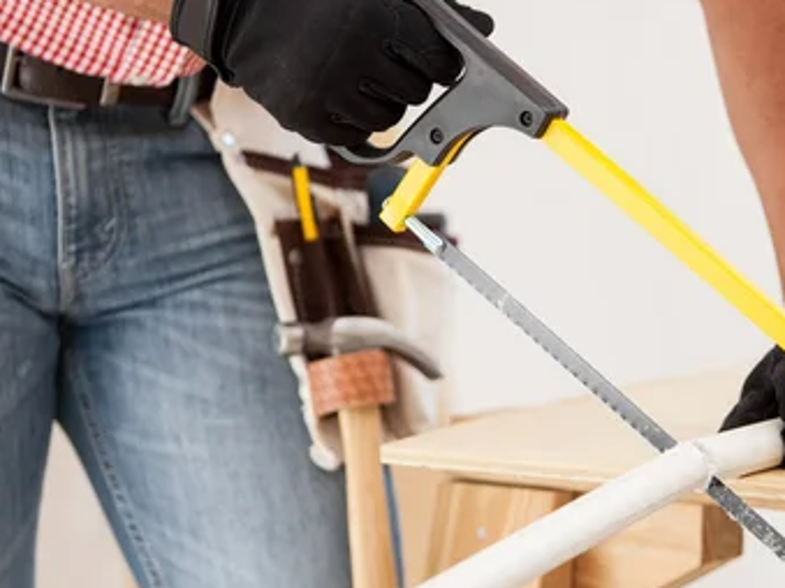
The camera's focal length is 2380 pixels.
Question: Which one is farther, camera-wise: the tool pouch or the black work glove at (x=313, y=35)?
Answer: tool pouch

